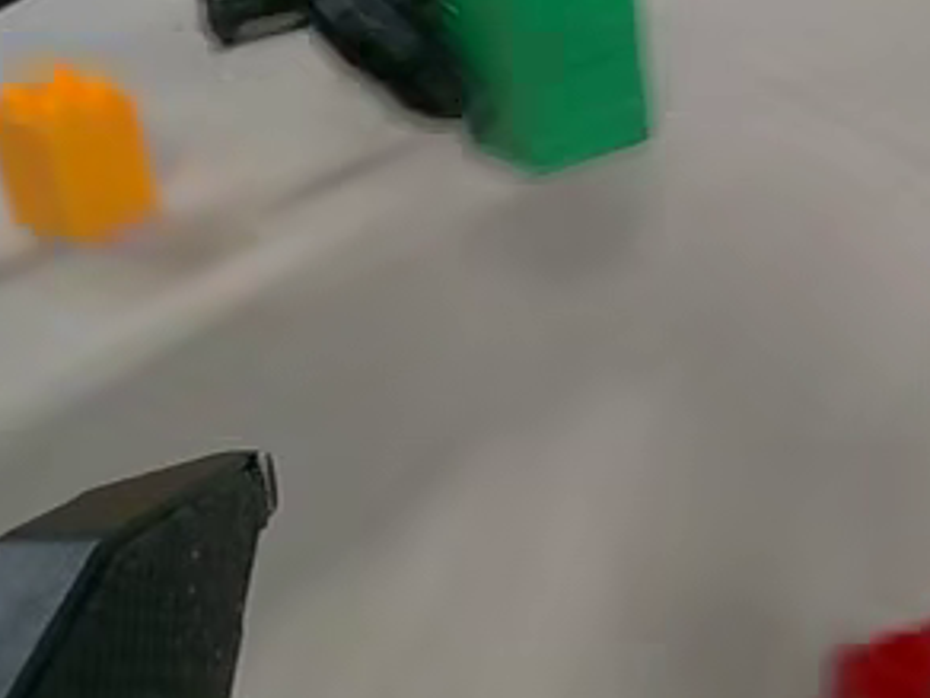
What's the yellow block near [68, 132]'s width in inches? -> Measured across, the yellow block near [68, 132] comes to 1.7 inches.
Based on this photo, what's the distance between the yellow block near [68, 132] and the green cube near [543, 14] in inches? -> Measured in 3D, the distance from the yellow block near [68, 132] to the green cube near [543, 14] is 6.2 inches.
Report the depth value at the yellow block near [68, 132]. I need it in inches. -> The yellow block near [68, 132] appears at a camera distance of 14.1 inches.
What's the range from the camera to the green cube near [543, 14] in inches? -> From where the picture was taken, the green cube near [543, 14] is about 11.3 inches away.
